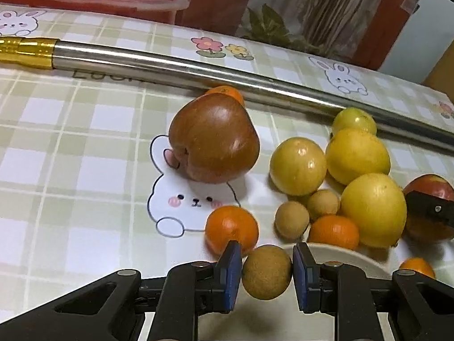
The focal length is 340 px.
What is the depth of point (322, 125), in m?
0.37
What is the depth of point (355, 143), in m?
0.29
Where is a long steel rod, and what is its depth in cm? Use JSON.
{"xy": [191, 76], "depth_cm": 30.9}
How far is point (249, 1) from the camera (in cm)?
59.9
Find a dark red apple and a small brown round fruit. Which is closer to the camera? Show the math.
Dark red apple: pixel (214, 138), depth ≈ 22.3 cm
Small brown round fruit: pixel (267, 278), depth ≈ 13.9 cm
Depths: 13.9 < 22.3
Closer to the camera: small brown round fruit
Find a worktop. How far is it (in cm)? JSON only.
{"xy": [48, 172], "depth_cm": 20.7}
